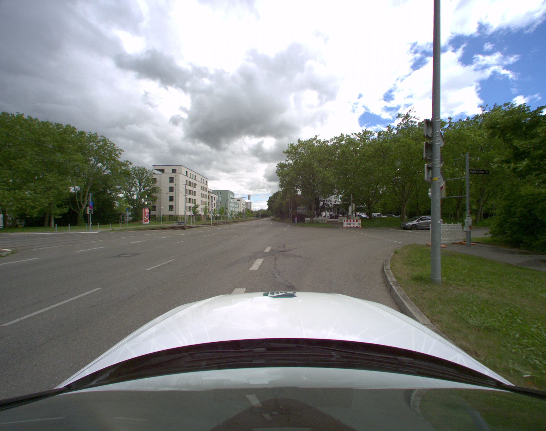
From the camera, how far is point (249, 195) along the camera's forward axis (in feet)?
144

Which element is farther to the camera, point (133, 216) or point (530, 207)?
point (133, 216)

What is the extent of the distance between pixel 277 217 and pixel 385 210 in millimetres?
36563

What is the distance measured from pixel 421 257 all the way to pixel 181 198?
6719 cm

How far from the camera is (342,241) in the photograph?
1211 centimetres

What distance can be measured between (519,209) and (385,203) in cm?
5164

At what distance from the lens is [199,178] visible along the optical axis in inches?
3090

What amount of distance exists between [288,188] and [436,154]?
2805 cm

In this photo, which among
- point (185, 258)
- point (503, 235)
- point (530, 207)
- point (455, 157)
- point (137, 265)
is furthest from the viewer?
point (455, 157)

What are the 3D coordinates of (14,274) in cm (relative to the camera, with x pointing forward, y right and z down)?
(582, -747, 170)

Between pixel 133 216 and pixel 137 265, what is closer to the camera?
pixel 137 265

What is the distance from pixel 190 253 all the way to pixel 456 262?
9133 millimetres

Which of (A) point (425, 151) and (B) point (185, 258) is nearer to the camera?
(A) point (425, 151)

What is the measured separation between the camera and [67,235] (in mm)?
20602

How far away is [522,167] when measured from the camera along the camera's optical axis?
9751mm

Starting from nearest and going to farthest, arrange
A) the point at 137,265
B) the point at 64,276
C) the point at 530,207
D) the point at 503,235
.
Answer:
the point at 64,276, the point at 137,265, the point at 530,207, the point at 503,235

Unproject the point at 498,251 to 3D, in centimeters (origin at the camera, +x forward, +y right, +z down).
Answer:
(800, 870, 144)

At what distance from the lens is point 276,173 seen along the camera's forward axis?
1372 inches

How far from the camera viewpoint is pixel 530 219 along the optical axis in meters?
8.81

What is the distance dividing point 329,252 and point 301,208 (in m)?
37.2

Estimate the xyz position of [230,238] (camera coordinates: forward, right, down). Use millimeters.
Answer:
(14510, -3258, 1696)

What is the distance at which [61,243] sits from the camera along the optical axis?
1353 cm

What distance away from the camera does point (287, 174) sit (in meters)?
32.7
